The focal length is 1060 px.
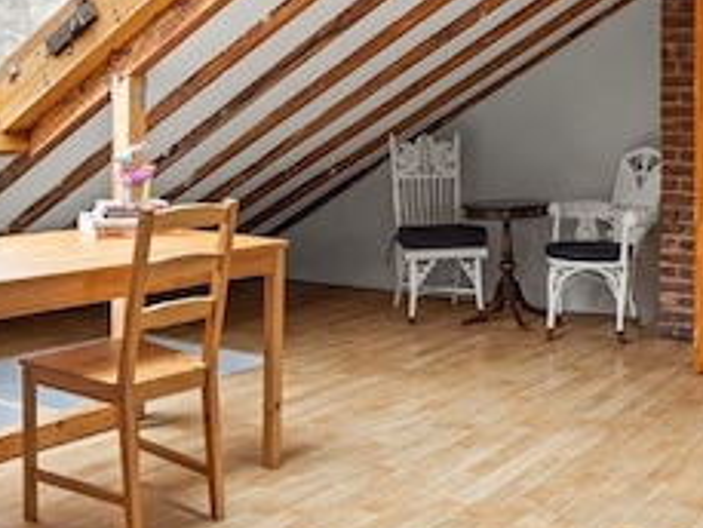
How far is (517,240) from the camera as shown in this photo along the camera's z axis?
6727mm

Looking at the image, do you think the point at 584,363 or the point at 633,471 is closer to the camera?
the point at 633,471

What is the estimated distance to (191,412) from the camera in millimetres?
4402

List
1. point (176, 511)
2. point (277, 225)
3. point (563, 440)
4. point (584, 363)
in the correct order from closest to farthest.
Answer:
1. point (176, 511)
2. point (563, 440)
3. point (584, 363)
4. point (277, 225)

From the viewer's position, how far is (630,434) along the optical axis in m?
4.10

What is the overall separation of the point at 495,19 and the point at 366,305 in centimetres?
206

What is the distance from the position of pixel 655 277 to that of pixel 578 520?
314cm

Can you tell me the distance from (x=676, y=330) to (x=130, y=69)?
3202 mm

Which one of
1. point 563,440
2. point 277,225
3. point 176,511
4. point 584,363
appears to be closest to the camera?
point 176,511

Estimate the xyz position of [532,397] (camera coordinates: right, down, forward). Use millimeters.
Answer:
(772, 551, 4611)

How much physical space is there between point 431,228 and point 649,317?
1.34m

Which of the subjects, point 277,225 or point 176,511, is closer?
point 176,511

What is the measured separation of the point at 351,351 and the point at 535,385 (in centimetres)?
107

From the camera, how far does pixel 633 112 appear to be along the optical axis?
6311 mm

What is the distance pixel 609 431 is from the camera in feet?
13.6

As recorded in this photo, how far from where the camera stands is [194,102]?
487cm

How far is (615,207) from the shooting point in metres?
6.05

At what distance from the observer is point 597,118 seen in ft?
21.1

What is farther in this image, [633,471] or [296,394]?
[296,394]

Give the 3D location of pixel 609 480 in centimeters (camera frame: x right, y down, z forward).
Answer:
(85, 70, 361)

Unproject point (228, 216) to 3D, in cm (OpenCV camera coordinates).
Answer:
(-37, -15, 325)

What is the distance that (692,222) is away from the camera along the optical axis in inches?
219

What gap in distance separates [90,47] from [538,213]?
10.0 feet
